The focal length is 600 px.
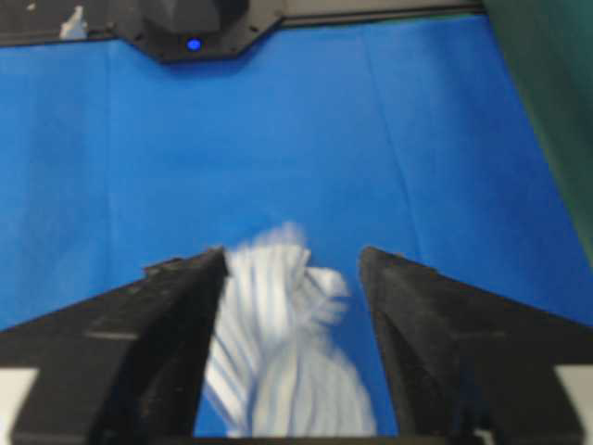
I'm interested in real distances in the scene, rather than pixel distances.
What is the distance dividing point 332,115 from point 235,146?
100 millimetres

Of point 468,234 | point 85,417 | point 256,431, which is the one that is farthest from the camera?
point 468,234

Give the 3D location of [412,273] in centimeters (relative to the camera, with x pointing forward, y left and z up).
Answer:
(12.3, -2.4, -0.8)

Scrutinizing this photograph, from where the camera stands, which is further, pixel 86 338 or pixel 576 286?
pixel 576 286

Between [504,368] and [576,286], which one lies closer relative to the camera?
[504,368]

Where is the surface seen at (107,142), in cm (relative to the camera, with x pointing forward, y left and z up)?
(55.8, 17.1, 8.3)

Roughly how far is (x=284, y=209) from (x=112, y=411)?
0.46 metres

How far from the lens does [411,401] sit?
4.66 inches

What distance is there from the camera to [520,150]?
1.895 feet

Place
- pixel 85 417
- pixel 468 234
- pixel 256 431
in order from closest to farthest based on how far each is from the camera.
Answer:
pixel 85 417, pixel 256 431, pixel 468 234

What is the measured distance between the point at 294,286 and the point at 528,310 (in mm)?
418

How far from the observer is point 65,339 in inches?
3.40

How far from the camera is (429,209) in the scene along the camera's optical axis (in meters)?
0.55

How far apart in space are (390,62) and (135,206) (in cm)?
29.7

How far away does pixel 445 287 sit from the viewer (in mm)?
112

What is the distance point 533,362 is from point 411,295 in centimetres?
3.2

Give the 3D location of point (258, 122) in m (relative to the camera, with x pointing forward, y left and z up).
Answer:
(0.578, 0.033, 0.104)

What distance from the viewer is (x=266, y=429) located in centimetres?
45.0

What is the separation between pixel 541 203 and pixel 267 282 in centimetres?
26.3

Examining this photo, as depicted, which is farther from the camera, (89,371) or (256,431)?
(256,431)

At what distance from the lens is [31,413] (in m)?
0.08

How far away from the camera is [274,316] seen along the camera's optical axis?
493 mm

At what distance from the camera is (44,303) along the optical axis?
486 millimetres
